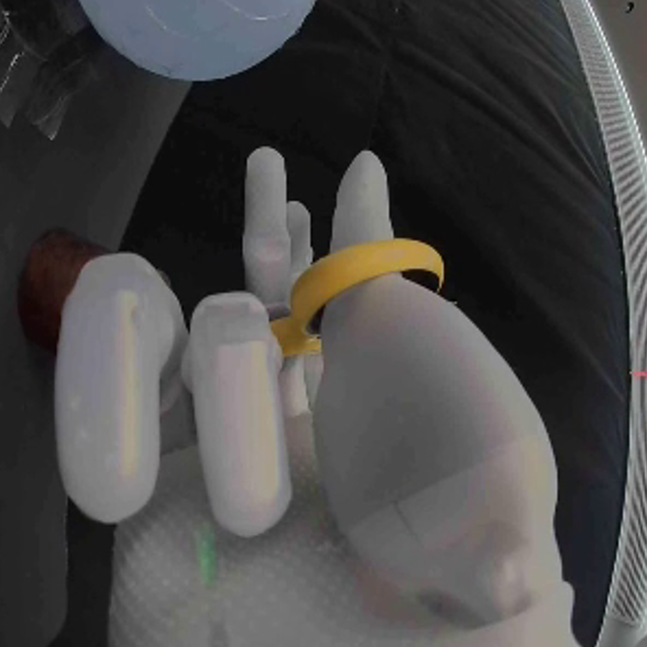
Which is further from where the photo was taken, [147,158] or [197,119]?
[197,119]

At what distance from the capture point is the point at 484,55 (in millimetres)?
914

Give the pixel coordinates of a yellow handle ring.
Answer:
(355,267)

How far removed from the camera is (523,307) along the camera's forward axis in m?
0.804

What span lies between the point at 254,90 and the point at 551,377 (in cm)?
117.9

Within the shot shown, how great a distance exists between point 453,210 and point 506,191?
0.885 feet

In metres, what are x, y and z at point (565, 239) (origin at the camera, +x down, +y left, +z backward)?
(-0.242, -0.955, -0.892)

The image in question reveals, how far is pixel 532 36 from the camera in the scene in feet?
3.465

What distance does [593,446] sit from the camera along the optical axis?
806mm

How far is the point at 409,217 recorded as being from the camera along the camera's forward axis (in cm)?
74.9

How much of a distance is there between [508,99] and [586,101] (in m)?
0.907

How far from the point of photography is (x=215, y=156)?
2.158ft

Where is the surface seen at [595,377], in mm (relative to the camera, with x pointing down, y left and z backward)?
(215, -1057, -846)

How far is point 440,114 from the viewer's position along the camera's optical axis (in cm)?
81.1

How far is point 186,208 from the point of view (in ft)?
2.081

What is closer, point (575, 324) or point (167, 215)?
point (167, 215)

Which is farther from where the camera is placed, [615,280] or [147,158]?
[615,280]

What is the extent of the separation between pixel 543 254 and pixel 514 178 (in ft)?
0.822
